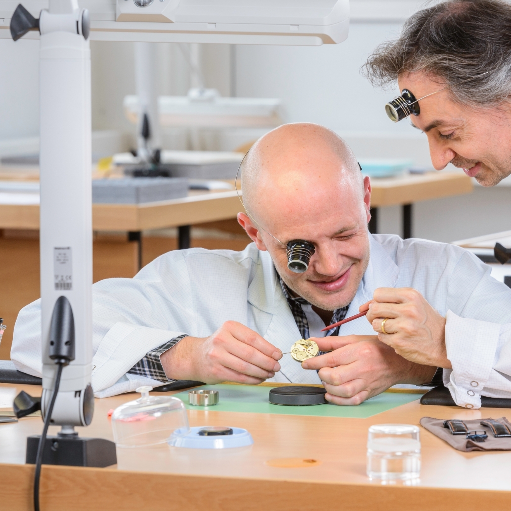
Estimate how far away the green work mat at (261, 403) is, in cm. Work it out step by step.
Endpoints: (173, 395), (397, 406)
True span ≈ 25.4 cm
Span in the image = √((397 − 173)² + (406 − 395)²) = 224 px
Focal length ≈ 2210 px
Distance from the camera = focal length × true span ÷ span in the image = 2210 × 25.4 ÷ 224 = 250.6 cm
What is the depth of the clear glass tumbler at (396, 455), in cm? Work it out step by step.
Endpoints: (393, 424), (393, 479)
True span ≈ 5.5 cm
Span in the image = 479 − 424 = 55 px
Distance from the camera = focal length × true span ÷ span in the image = 2210 × 5.5 ÷ 55 = 221.0 cm
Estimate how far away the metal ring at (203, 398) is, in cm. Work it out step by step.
Endpoints: (188, 397), (219, 397)
True span ≈ 3.5 cm
Span in the image = 219 − 188 = 31 px
Distance from the camera = focal length × true span ÷ span in the image = 2210 × 3.5 ÷ 31 = 249.5 cm
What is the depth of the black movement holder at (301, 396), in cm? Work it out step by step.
Endpoints: (268, 395), (324, 395)
True span ≈ 6.4 cm
Span in the image = 324 − 268 = 56 px
Distance from the camera = focal length × true span ÷ span in the image = 2210 × 6.4 ÷ 56 = 252.6 cm
